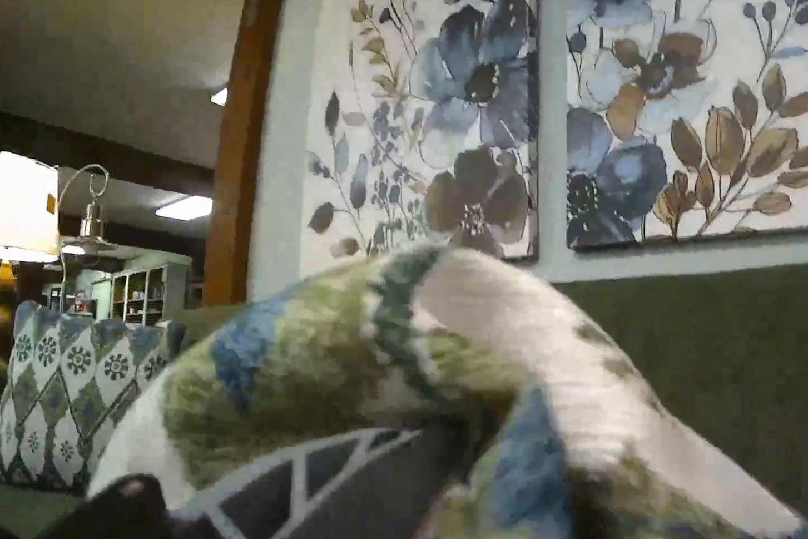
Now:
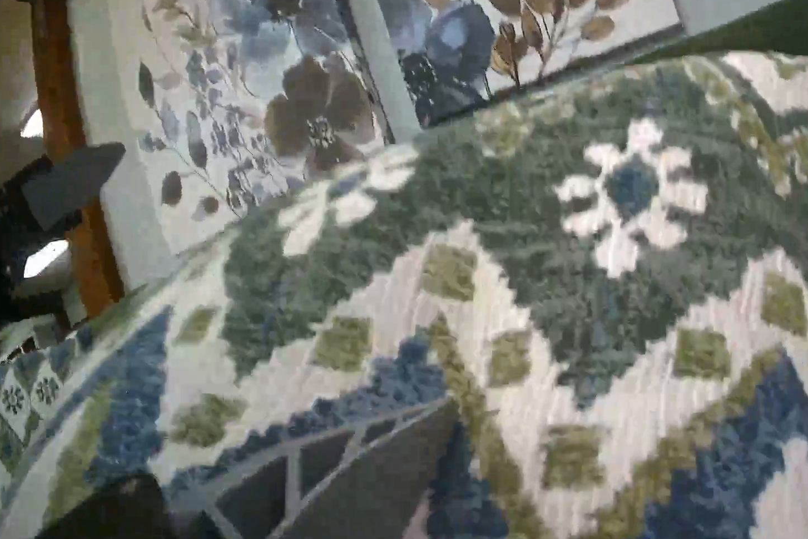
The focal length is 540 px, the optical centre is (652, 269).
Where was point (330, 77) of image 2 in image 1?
[499, 171]
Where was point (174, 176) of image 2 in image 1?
[328, 207]
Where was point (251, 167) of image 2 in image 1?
[399, 228]
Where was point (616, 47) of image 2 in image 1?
[788, 228]
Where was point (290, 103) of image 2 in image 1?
[455, 182]
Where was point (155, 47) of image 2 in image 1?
[351, 82]
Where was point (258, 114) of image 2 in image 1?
[422, 182]
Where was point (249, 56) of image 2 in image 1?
[433, 125]
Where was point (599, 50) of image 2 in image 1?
[769, 226]
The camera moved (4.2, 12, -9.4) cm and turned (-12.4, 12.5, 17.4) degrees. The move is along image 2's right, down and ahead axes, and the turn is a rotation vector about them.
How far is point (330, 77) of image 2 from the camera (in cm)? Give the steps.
In image 1: (499, 171)
Lens distortion: too large to triangulate
Estimated depth ≈ 117.9 cm
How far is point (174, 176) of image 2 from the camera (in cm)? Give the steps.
In image 1: (328, 207)
Lens distortion: too large to triangulate
Estimated depth ≈ 129.1 cm
